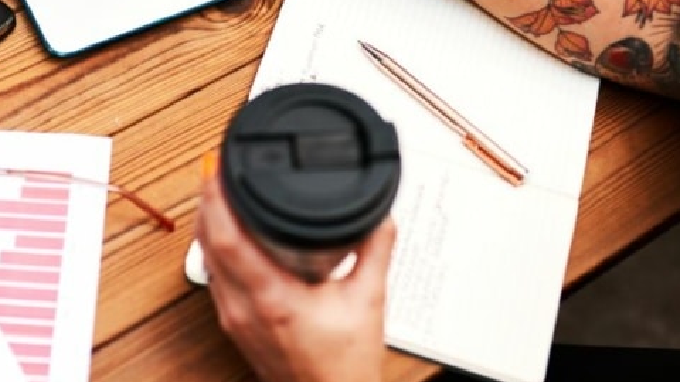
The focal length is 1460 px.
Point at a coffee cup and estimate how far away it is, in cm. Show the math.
Location: (310, 174)
Edges: (298, 84), (323, 279)
Size in the image = sqrt((323 - 298)^2 + (279 - 84)^2) = 197 px
Real size ≈ 10.0 cm
Distance = focal length * real size / size in the image = 1460 * 10.0 / 197 = 74.1 cm
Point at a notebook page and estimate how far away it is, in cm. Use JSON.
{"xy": [445, 187], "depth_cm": 90.4}
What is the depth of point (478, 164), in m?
0.913
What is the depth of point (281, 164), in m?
0.745
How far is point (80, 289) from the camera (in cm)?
88.1
